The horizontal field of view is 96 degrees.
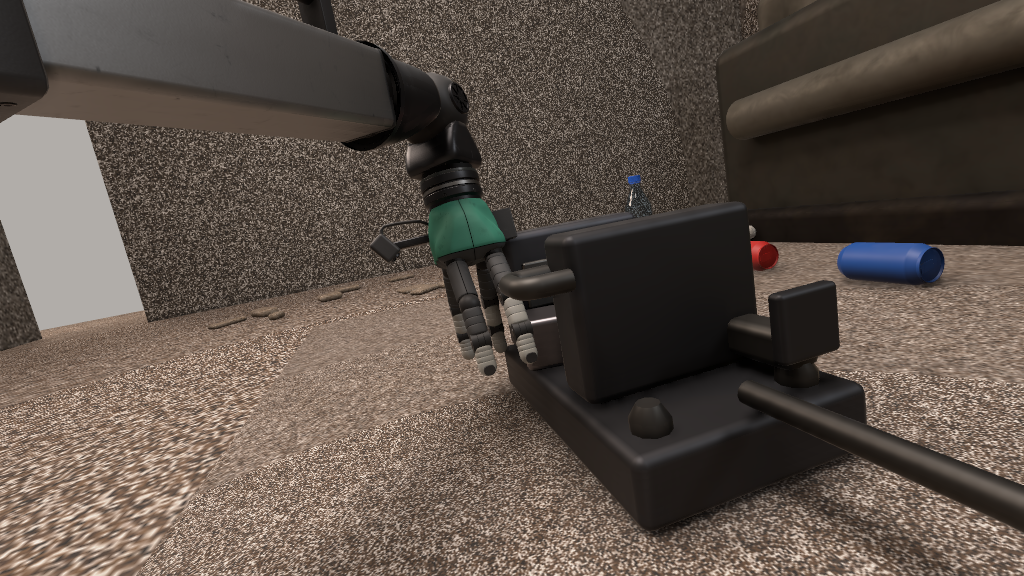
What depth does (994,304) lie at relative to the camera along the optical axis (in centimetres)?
53.6

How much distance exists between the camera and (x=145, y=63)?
208mm

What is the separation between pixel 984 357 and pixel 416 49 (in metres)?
2.715

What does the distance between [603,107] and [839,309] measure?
2557mm

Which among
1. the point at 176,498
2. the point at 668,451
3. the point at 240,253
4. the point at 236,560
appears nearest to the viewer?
the point at 668,451

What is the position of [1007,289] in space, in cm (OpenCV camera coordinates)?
(62.1, 0.2, 57.7)

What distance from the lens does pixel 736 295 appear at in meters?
0.365

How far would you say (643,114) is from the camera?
2969 mm

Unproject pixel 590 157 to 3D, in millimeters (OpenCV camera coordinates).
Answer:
(495, -823, 2900)

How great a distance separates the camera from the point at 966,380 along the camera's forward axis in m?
0.384

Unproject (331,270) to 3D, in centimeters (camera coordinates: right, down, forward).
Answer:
(-100.0, -9.7, 254.9)

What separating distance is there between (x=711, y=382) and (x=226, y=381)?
0.898 meters

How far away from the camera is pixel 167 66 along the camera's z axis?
0.709ft

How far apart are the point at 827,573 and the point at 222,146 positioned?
2805 millimetres

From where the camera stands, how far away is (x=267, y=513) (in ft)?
1.224

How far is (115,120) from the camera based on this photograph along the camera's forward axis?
0.239m

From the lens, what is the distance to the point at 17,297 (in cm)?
240.0

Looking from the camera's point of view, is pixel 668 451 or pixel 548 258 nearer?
pixel 668 451

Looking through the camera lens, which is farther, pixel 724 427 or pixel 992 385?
pixel 992 385

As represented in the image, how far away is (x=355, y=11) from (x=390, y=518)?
2769 millimetres

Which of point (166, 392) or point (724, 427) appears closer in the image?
point (724, 427)

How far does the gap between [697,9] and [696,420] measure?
3.472m

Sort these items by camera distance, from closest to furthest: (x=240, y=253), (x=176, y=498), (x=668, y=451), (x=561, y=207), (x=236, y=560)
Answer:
(x=668, y=451), (x=236, y=560), (x=176, y=498), (x=240, y=253), (x=561, y=207)
